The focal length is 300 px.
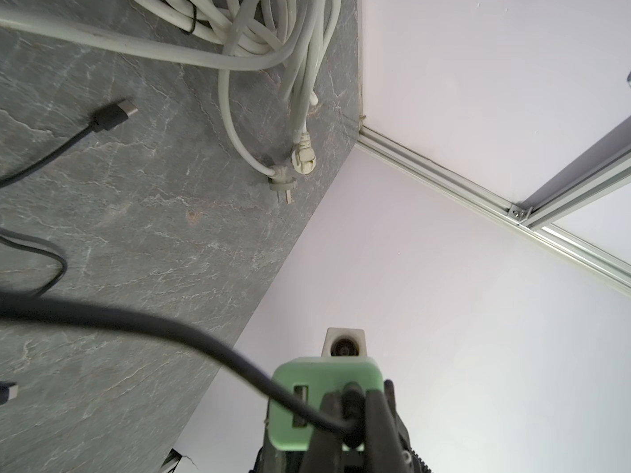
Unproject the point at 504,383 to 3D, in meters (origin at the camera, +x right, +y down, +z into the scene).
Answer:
(0.368, 0.267, 0.548)

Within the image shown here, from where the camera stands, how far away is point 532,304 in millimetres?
566

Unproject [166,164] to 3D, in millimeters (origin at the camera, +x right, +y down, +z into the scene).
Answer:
(-108, -50, 234)

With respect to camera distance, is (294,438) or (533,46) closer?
(294,438)

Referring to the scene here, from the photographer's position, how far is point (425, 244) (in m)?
0.625

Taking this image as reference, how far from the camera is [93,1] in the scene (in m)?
0.151

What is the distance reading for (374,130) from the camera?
2.139 feet

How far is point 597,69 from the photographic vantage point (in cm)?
30.2

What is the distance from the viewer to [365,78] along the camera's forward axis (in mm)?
529

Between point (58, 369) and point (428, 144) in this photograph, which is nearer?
point (58, 369)

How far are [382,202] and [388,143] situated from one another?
122mm

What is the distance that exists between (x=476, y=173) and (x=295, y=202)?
1.213 feet

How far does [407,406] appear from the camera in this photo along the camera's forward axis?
57.1cm

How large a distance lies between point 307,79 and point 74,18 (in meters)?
0.130

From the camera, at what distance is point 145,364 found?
341 mm

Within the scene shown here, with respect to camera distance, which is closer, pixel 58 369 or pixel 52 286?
pixel 52 286

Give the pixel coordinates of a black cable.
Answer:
(188, 332)

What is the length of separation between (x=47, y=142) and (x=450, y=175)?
0.627m
